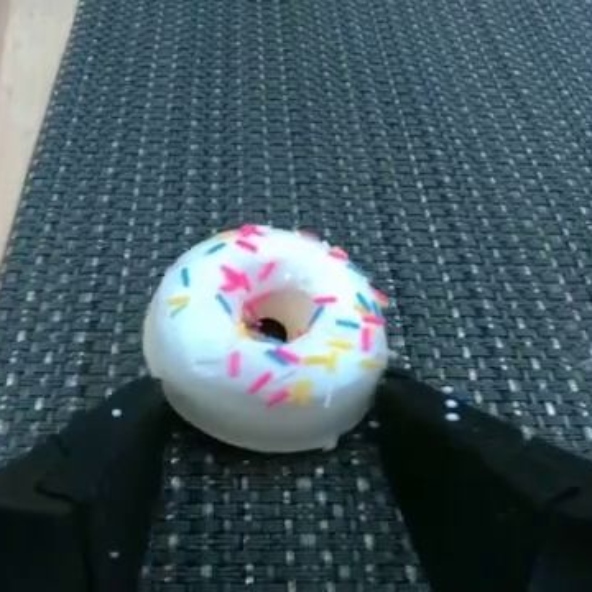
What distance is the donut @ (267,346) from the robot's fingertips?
Looks like 0.7in.

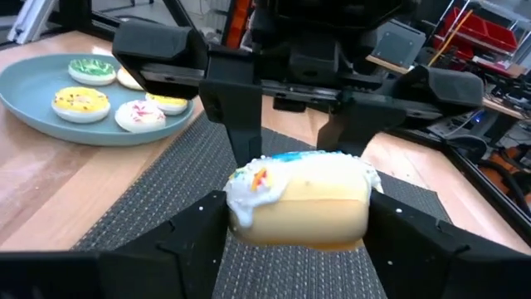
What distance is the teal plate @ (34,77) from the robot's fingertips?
Looks like 12.7in.

